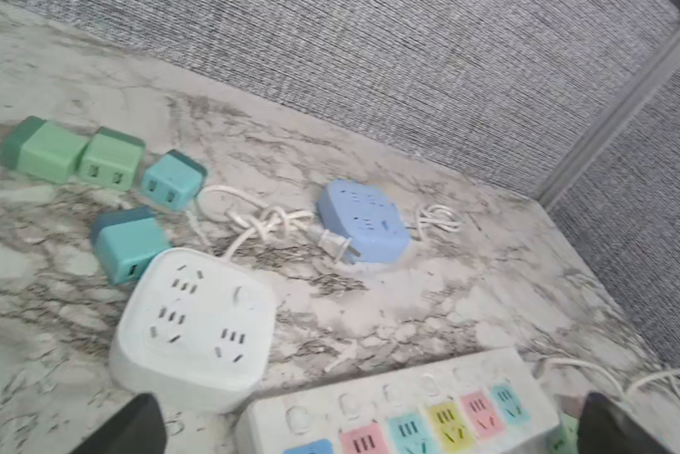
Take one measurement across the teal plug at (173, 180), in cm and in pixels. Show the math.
Real size: about 4.4 cm
Opposite edges: (151, 166), (195, 194)
Size in the image = sqrt((195 - 151)^2 + (194 - 166)^2) = 52 px
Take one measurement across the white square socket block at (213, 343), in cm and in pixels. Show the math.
Real size: about 9.4 cm
Opposite edges: (126, 306), (265, 365)
Size in the image = sqrt((265 - 126)^2 + (365 - 306)^2) = 151 px
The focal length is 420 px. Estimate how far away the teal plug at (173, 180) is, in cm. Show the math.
Depth = focal length * real size / size in the image = 420 * 4.4 / 52 = 35.5 cm
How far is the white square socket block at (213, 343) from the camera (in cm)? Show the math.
Depth = focal length * real size / size in the image = 420 * 9.4 / 151 = 26.1 cm
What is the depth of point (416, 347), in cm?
41.1
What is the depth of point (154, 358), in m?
0.25
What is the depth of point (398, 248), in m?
0.48
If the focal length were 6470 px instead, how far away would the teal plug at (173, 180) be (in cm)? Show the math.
Depth = focal length * real size / size in the image = 6470 * 4.4 / 52 = 547.5 cm
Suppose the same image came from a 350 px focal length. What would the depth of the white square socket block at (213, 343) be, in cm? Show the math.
Depth = focal length * real size / size in the image = 350 * 9.4 / 151 = 21.8 cm
